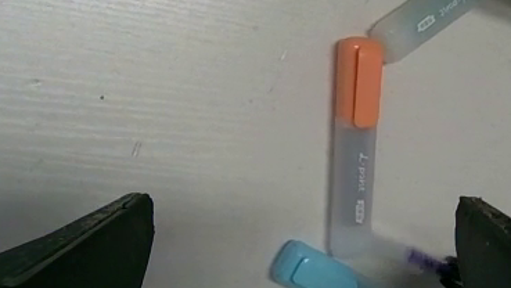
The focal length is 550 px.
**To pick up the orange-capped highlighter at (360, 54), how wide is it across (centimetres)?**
2.1 centimetres

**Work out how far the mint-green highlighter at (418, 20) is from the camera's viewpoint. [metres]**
0.288 metres

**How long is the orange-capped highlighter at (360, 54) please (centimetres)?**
12.2 centimetres

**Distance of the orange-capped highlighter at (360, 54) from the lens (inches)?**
10.6 inches

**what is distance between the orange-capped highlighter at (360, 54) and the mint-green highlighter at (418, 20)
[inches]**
1.7 inches

